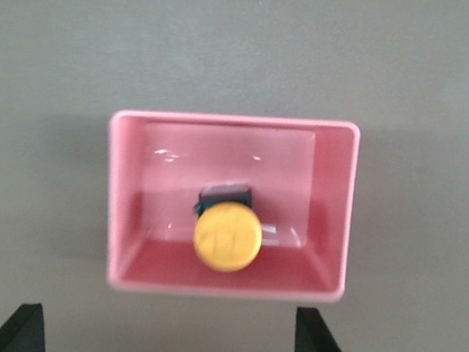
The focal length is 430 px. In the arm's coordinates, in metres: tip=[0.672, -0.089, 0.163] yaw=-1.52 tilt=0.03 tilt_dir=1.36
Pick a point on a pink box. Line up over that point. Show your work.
Pink box: pixel (293, 177)
Where the gripper would land: (192, 217)
Error right in the image: about 0.077 m
Error up in the image: about 0.030 m
Image right, in the arm's axes = (cos(yaw), sin(yaw)) = (cos(-1.52), sin(-1.52)) = (0.051, -0.999)
Image up, in the arm's axes = (-sin(yaw), cos(yaw)) = (0.999, 0.051)
Move = error right * image right + error up * image up = 0.077 * (0.051, -0.999) + 0.030 * (0.999, 0.051) = (0.034, -0.075) m
Goal = tip + move = (0.672, -0.089) + (0.034, -0.075) = (0.706, -0.164) m
Length of the move = sqrt(0.034^2 + (-0.075)^2) = 0.082 m
Lined up before moving (within 0.02 m)? 0.082 >= 0.02, so no
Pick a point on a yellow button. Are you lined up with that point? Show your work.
Yellow button: pixel (227, 237)
Where the gripper would land: (192, 217)
Error right in the image: about 0.023 m
Error up in the image: about 0.008 m (as if seen from straight overhead; perspective puts the point's pixel below the landing spot)
Image right, in the arm's axes = (cos(yaw), sin(yaw)) = (cos(-1.52), sin(-1.52)) = (0.051, -0.999)
Image up, in the arm's axes = (-sin(yaw), cos(yaw)) = (0.999, 0.051)
Move = error right * image right + error up * image up = 0.023 * (0.051, -0.999) + 0.008 * (0.999, 0.051) = (0.009, -0.023) m
Goal = tip + move = (0.672, -0.089) + (0.009, -0.023) = (0.681, -0.112) m
Length of the move = sqrt(0.009^2 + (-0.023)^2) = 0.025 m
Lined up (within 0.02 m)? 0.025 >= 0.02, so no
